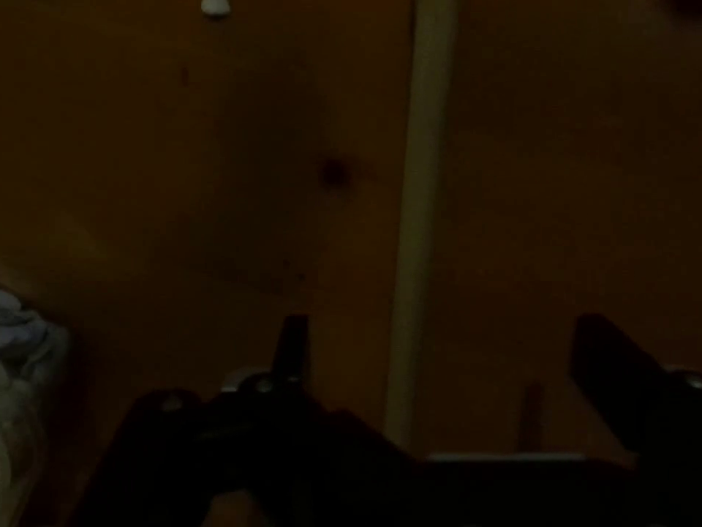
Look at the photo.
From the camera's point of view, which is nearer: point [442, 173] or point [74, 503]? Point [442, 173].
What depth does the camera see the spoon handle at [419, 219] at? 186 mm.
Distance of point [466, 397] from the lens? 212 mm.
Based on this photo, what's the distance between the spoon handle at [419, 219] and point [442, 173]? 17 mm.
